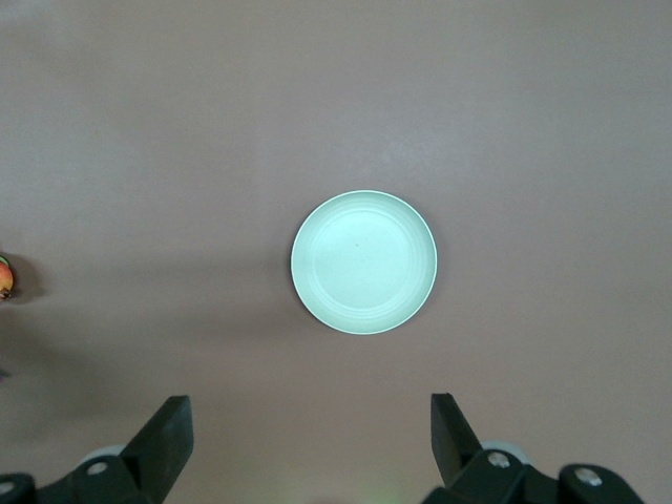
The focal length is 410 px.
the round pale green plate width - 22.6 cm.
